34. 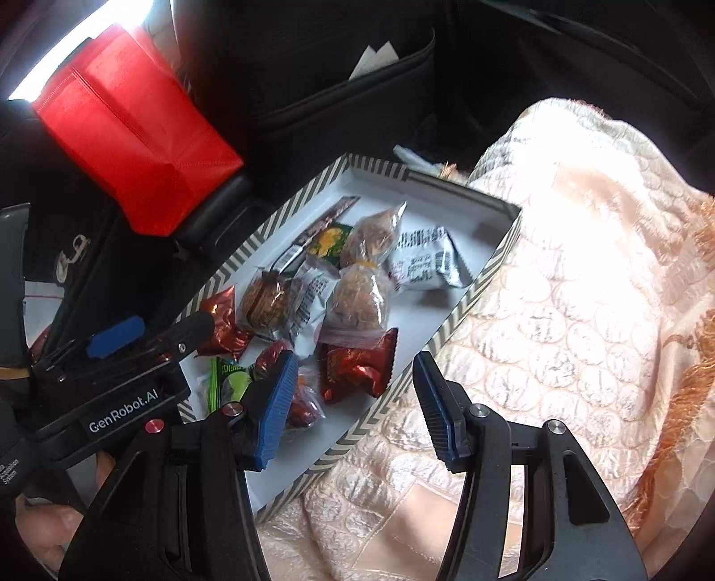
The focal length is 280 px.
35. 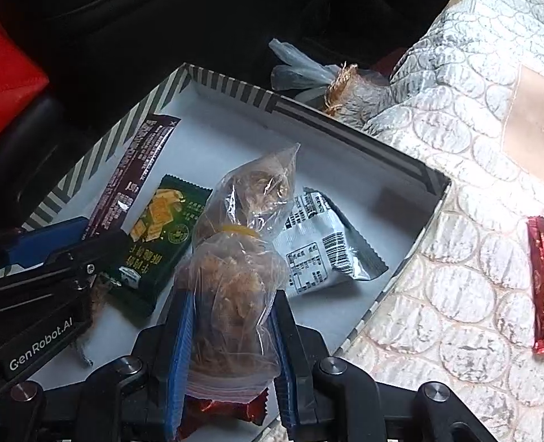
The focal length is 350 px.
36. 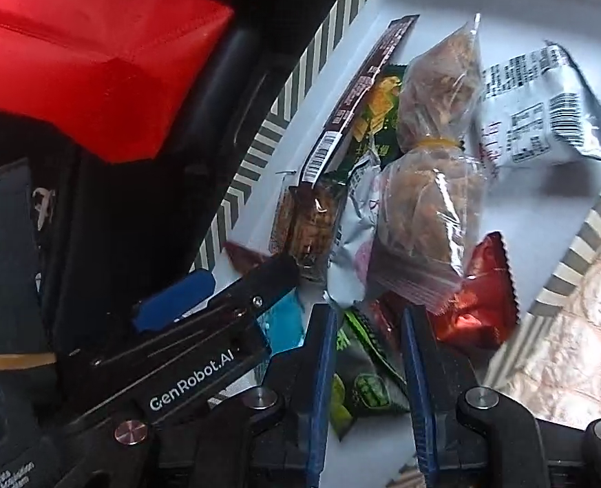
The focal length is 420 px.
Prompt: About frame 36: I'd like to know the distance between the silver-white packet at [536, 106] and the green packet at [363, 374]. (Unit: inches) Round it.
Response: 5 inches

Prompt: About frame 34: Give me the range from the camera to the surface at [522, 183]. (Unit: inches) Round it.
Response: 9 inches

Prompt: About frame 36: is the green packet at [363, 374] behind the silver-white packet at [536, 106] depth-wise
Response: yes

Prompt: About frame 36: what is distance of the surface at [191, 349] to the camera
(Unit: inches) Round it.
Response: 5 inches

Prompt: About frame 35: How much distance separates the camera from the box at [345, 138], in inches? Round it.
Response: 8 inches

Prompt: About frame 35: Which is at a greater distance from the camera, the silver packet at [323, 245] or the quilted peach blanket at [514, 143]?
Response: the quilted peach blanket

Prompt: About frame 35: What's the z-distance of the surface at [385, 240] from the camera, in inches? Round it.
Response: 8 inches

